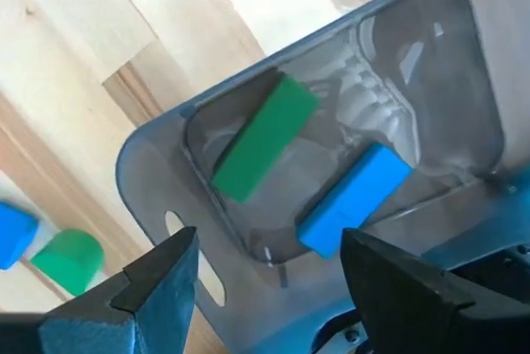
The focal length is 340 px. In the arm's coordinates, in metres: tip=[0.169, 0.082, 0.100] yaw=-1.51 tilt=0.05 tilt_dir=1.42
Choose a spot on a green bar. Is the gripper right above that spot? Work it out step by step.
Green bar: pixel (261, 139)
Where the gripper would land: (267, 161)
Error right in the picture: about -0.003 m
Error up in the picture: about 0.013 m
Picture right, in the arm's axes = (cos(yaw), sin(yaw)) = (cos(-1.51), sin(-1.51)) = (0.061, -0.998)
Picture up, in the arm's axes = (-sin(yaw), cos(yaw)) = (0.998, 0.061)
Move = error right * picture right + error up * picture up = -0.003 * (0.061, -0.998) + 0.013 * (0.998, 0.061) = (0.013, 0.004) m
Goal = tip + move = (0.169, 0.082) + (0.013, 0.004) = (0.182, 0.086) m
Length of the move = sqrt(0.013^2 + 0.004^2) = 0.014 m
Lined up (within 0.02 m)? 0.014 < 0.02, so yes
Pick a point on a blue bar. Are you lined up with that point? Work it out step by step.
Blue bar: pixel (352, 201)
Where the gripper would land: (267, 161)
Error right in the picture: about 0.051 m
Error up in the picture: about -0.024 m
Picture right, in the arm's axes = (cos(yaw), sin(yaw)) = (cos(-1.51), sin(-1.51)) = (0.061, -0.998)
Picture up, in the arm's axes = (-sin(yaw), cos(yaw)) = (0.998, 0.061)
Move = error right * picture right + error up * picture up = 0.051 * (0.061, -0.998) + (-0.024) * (0.998, 0.061) = (-0.021, -0.052) m
Goal = tip + move = (0.169, 0.082) + (-0.021, -0.052) = (0.148, 0.030) m
Length of the move = sqrt((-0.021)^2 + (-0.052)^2) = 0.056 m
Lined up (within 0.02 m)? 0.056 >= 0.02, so no
